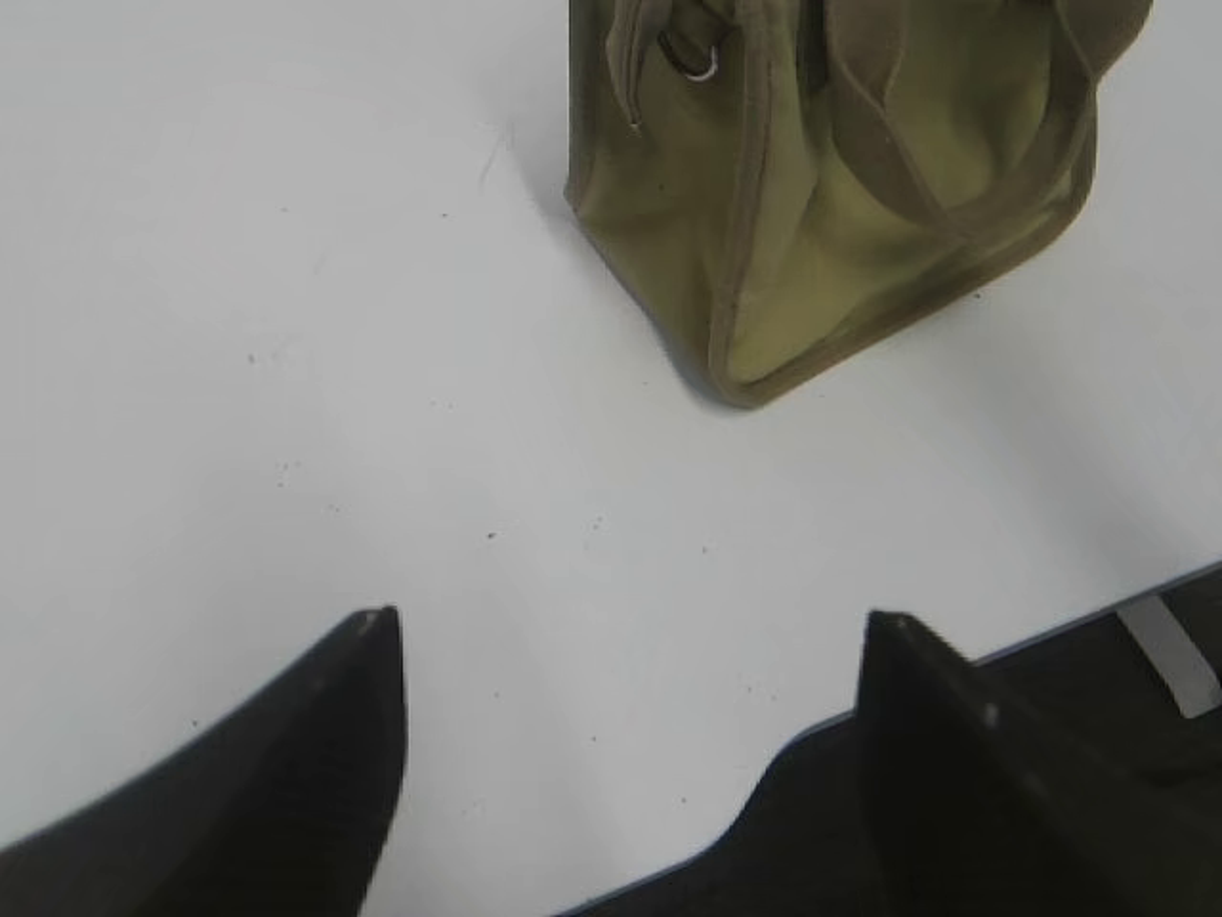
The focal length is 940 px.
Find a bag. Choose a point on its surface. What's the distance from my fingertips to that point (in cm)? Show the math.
Where the fingertips would meet: pixel (629, 673), depth ≈ 12.0 cm
Bag: pixel (881, 209), depth ≈ 37.7 cm
Ahead = object depth - fingertip depth = 37.7 - 12.0 = 25.7 cm
Right of the fingertips ≈ 10.6 cm
Down from the fingertips ≈ -11.8 cm
Straight-line distance = sqrt(ahead^2 + right^2 + down^2) = sqrt(25.7^2 + 10.6^2 + (-11.8)^2) = 30.2 cm
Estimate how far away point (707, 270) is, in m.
0.39
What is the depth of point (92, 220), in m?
0.47
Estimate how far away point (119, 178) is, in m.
0.48
